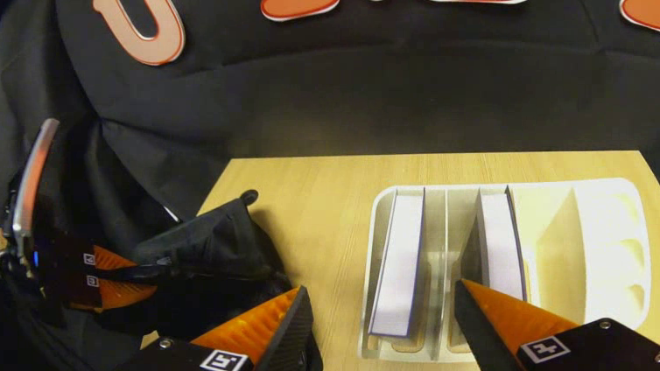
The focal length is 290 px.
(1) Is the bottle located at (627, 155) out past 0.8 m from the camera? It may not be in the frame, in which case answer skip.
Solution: skip
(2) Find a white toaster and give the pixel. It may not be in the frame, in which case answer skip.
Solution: skip
